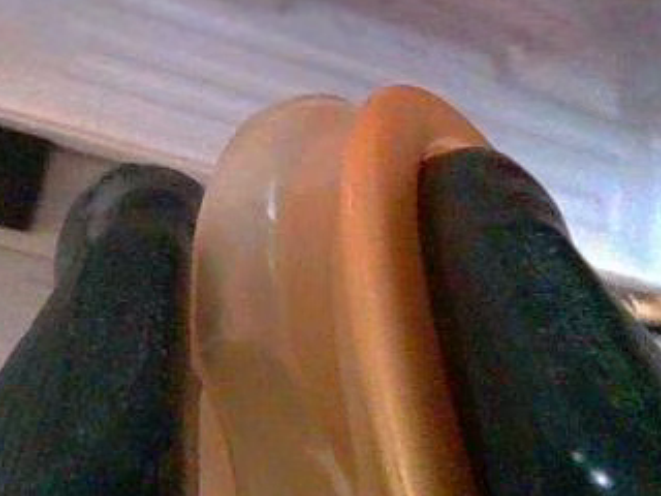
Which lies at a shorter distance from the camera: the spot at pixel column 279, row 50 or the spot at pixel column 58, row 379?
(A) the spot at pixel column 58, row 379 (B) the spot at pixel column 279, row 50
A
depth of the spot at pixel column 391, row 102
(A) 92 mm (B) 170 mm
A
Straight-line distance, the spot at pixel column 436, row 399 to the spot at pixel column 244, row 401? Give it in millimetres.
20 mm.
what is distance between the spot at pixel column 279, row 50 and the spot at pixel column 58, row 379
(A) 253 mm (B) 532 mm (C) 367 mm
B
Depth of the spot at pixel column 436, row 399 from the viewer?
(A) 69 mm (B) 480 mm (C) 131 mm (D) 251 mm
A
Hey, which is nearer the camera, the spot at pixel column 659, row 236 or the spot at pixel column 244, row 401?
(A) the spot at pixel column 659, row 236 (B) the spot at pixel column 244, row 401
B
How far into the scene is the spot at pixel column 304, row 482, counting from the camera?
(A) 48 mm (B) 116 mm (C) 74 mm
C
